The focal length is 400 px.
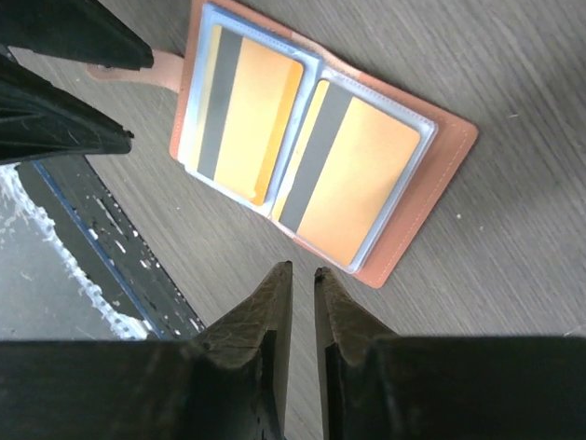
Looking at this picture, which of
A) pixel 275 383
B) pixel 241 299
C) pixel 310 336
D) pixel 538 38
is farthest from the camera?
pixel 241 299

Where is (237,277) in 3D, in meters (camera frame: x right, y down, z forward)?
(-0.040, 0.041, 0.289)

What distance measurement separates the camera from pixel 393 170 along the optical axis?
7.29 inches

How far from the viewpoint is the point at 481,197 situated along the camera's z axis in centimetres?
18.1

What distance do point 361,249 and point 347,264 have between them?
0.047ft

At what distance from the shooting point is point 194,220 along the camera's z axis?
11.33 inches

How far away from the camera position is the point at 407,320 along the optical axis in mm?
229

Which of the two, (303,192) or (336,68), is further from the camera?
(303,192)

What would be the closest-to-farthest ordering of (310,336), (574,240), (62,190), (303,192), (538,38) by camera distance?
(538,38)
(574,240)
(303,192)
(310,336)
(62,190)

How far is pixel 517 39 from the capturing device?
0.152 meters

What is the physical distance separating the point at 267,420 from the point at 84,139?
155 millimetres

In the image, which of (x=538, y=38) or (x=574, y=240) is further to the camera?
(x=574, y=240)

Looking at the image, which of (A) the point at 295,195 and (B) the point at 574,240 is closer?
(B) the point at 574,240

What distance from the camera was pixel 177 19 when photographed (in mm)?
228

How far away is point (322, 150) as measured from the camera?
0.657 feet

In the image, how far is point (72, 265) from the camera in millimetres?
397

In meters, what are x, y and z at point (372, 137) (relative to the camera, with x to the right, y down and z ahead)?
(0.036, -0.038, 0.184)

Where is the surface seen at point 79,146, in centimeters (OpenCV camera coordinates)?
(-9.6, -3.3, 18.4)

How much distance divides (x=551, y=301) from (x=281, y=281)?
14.0 centimetres

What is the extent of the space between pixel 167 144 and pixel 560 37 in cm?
22.3

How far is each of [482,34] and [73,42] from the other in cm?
19.0

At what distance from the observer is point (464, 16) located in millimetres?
158

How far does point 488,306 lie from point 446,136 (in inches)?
3.55
